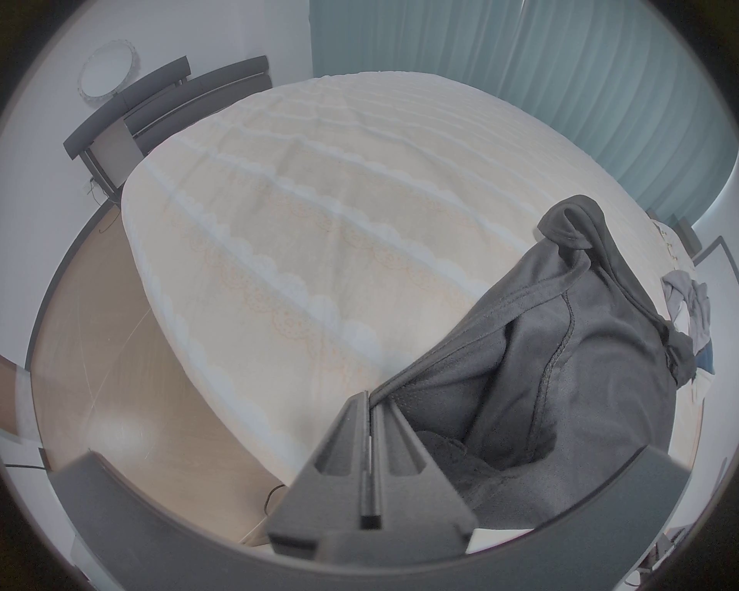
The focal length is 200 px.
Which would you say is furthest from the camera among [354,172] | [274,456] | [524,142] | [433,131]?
[524,142]

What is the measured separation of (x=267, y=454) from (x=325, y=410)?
45mm

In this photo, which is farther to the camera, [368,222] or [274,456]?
[368,222]

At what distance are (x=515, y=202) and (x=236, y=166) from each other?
0.32m

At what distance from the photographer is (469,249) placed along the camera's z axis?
146mm

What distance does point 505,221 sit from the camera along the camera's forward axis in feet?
0.55

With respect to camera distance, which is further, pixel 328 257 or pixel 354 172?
pixel 354 172

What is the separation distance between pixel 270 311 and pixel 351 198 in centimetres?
11.4

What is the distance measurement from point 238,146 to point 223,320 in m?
0.25

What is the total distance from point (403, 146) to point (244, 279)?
23.1 centimetres

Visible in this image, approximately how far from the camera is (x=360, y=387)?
3.93 inches

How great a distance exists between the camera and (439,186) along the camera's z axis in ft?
0.58

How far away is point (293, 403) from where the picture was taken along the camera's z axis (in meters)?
0.09

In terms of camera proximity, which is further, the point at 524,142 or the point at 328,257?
the point at 524,142

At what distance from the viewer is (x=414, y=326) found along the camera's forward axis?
4.59 inches

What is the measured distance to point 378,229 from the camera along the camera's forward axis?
0.15 m

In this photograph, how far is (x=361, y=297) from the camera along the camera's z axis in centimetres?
12.2

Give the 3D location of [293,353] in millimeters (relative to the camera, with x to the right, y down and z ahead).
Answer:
(-42, 33, 105)

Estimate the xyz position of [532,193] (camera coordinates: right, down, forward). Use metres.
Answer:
(0.217, -0.133, 0.198)

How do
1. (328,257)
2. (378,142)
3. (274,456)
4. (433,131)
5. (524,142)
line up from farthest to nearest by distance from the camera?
(524,142) > (433,131) > (378,142) > (328,257) > (274,456)

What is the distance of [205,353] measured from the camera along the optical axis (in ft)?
0.33

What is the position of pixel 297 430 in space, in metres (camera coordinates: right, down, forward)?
(-0.037, 0.071, 0.088)

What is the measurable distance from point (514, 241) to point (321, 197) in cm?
17.7
